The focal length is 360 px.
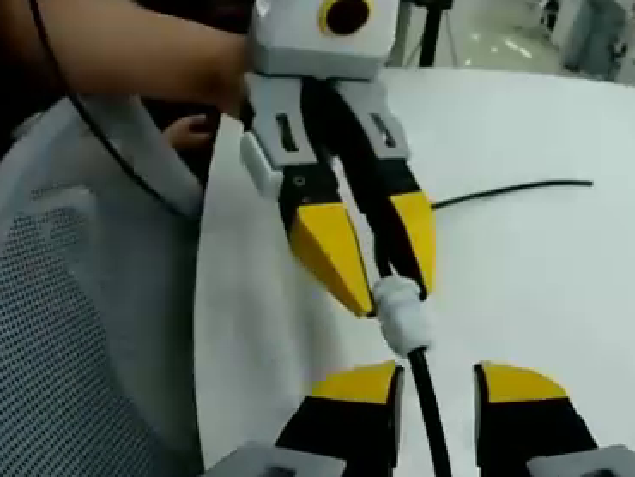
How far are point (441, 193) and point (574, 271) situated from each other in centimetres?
16.2

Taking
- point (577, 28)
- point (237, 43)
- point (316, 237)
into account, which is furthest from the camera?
point (577, 28)

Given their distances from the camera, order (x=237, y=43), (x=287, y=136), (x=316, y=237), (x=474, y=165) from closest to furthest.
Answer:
(x=316, y=237)
(x=287, y=136)
(x=237, y=43)
(x=474, y=165)

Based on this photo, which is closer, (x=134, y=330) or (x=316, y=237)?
(x=316, y=237)

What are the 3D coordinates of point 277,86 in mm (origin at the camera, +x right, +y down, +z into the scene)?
(-25, -80, 184)

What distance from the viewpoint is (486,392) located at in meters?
0.09

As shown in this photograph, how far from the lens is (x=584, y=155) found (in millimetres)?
414

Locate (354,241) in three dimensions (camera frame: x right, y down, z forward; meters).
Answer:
(0.015, 0.001, 0.150)

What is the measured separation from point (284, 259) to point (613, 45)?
3842 mm

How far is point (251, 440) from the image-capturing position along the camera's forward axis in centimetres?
21.3

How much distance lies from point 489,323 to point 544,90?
56.9cm

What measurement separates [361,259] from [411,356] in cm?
4.4

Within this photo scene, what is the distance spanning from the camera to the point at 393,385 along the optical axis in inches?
3.71

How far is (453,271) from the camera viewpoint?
0.30 m

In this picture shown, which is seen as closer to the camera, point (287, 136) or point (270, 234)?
point (287, 136)

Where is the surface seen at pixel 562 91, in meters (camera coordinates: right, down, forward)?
(0.484, -0.295, 0.568)

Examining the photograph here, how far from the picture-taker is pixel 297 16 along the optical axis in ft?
0.51

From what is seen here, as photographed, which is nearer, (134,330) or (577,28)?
(134,330)

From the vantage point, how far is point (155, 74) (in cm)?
24.7

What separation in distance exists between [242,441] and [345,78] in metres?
0.24

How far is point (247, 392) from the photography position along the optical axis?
0.24m

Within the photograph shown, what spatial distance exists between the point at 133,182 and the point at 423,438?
29.7cm

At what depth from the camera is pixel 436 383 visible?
0.23 meters
